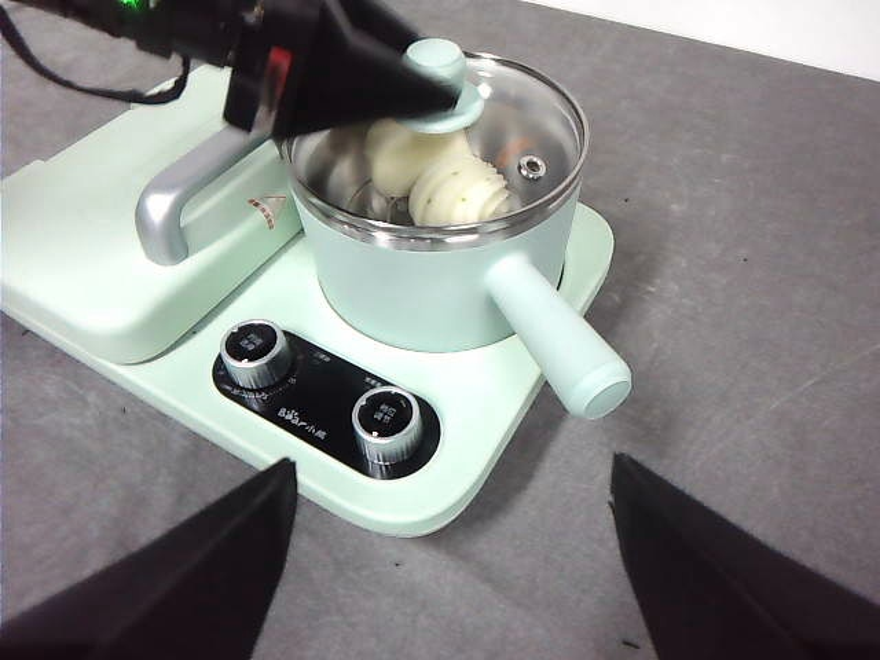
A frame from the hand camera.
How far forward is the ridged bun at (454, 194), measured from the fingertips along where the gripper points (inches)? No need to be exact. Answer: ~9 inches.
how far in front of the tool tip is the steamer at (440, 275), along the approach
In inches, please. No need to be exact. Answer: ~7 inches.
how far in front of the tool tip is the smooth bun at (389, 151), along the approach
In inches, please. No need to be exact. Answer: ~10 inches.
Would a move to the left bring the gripper in line with the smooth bun at (389, 151)? Return a boolean. Answer: True
